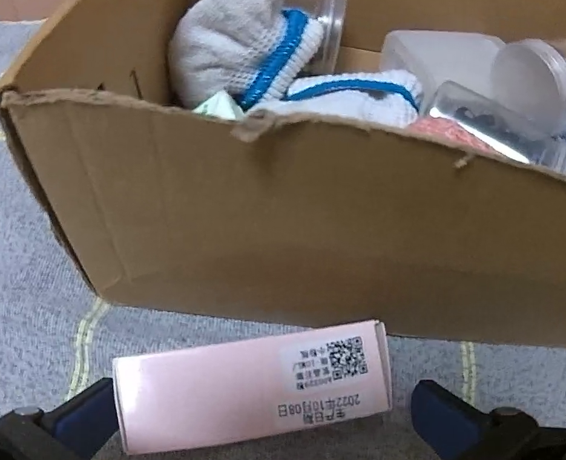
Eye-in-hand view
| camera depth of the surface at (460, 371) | 6.5 inches |
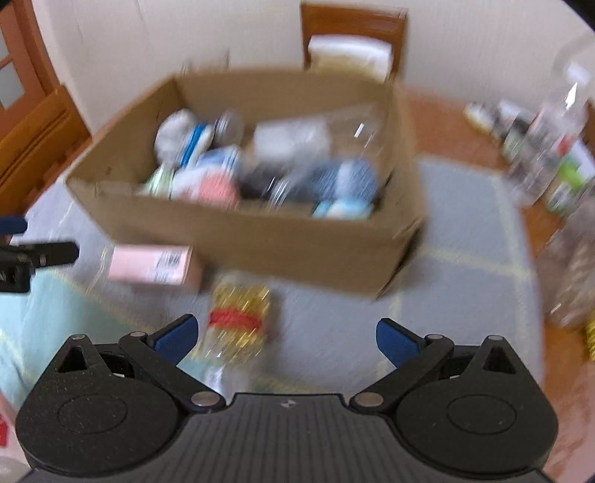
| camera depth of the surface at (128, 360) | 2.9 inches |
